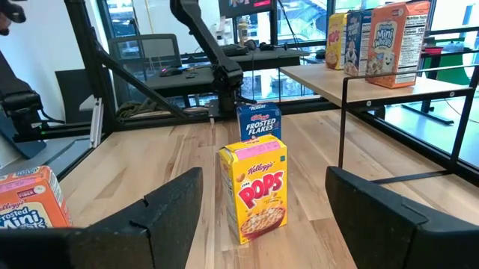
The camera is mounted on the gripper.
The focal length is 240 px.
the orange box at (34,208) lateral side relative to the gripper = left
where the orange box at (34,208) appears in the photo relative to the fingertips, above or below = below
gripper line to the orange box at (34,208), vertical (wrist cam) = down: 11.0 cm
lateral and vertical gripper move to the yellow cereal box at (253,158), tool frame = left: 0.1 cm, down: 6.4 cm
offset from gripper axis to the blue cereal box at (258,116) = right: 1.4 cm, down: 6.2 cm
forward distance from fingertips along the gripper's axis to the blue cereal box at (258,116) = 31.2 cm
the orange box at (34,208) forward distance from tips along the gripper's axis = 11.8 cm
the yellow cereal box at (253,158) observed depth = 27.1 cm
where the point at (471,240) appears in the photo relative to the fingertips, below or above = below
